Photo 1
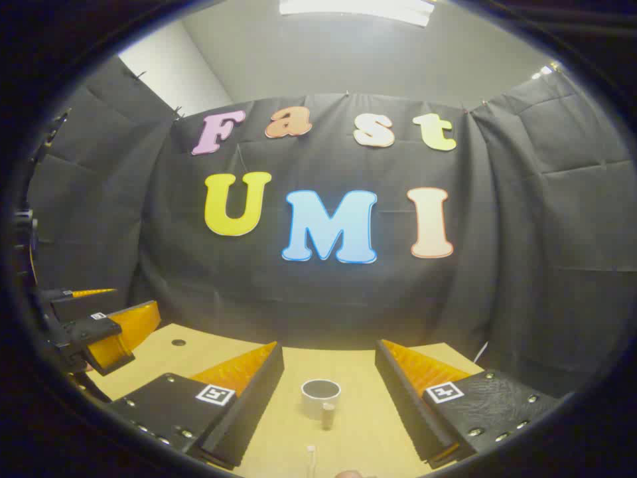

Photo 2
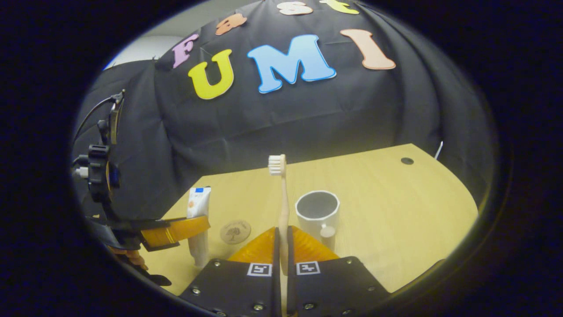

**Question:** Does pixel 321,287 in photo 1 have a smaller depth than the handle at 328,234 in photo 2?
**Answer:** No

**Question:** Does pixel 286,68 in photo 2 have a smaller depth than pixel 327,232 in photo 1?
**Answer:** Yes

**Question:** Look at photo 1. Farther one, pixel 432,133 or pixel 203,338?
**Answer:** Pixel 432,133

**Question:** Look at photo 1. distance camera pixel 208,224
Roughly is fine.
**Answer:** 844mm

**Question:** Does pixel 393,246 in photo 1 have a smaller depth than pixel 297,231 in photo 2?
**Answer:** No

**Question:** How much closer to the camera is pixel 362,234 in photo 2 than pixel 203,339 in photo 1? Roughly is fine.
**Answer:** 383mm

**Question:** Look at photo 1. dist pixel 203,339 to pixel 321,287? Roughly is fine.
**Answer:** 498mm

